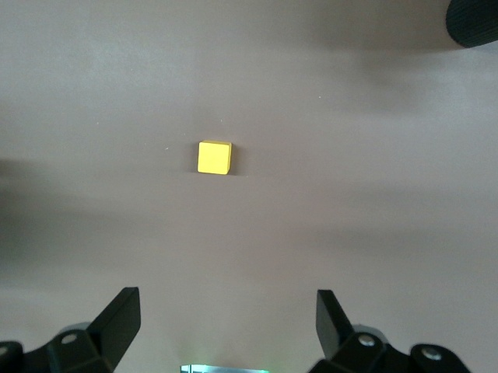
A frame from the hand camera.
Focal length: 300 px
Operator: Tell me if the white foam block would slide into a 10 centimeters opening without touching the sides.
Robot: No white foam block visible
